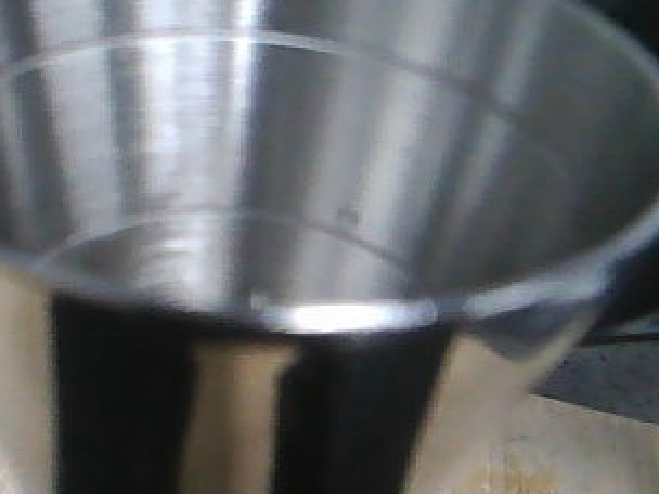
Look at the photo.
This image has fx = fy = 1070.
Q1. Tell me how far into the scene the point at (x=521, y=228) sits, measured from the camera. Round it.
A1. About 11 cm.

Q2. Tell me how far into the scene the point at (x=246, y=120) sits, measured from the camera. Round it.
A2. About 12 cm.

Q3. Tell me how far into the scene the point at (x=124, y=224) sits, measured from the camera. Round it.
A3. About 12 cm.

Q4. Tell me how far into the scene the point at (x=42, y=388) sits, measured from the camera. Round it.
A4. About 6 cm.

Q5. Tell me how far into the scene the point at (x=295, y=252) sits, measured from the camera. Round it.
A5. About 12 cm.

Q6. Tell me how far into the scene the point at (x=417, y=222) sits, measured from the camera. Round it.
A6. About 12 cm.

